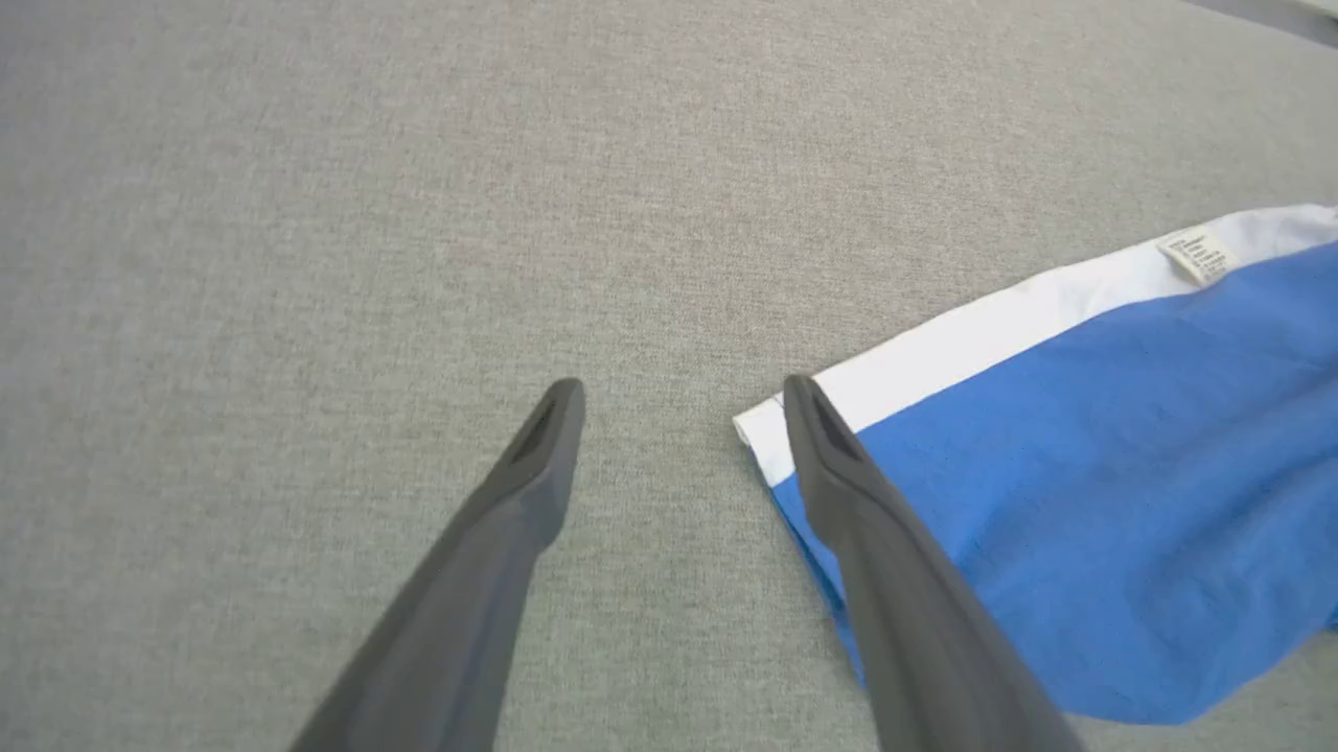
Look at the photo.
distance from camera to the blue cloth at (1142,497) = 16.3 centimetres.
